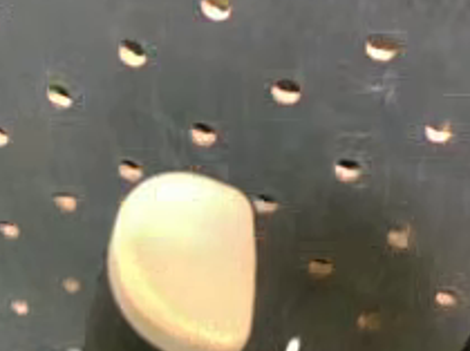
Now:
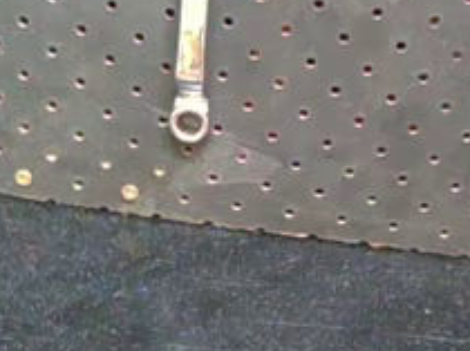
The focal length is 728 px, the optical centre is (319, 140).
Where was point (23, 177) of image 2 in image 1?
out of view
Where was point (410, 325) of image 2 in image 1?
out of view
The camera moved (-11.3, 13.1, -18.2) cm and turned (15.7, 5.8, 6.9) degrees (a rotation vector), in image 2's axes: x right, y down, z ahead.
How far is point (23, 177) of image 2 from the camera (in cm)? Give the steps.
In image 1: out of view, so can't triangulate
Estimated depth ≈ 35.1 cm
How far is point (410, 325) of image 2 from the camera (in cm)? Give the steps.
In image 1: out of view, so can't triangulate
Estimated depth ≈ 32.1 cm
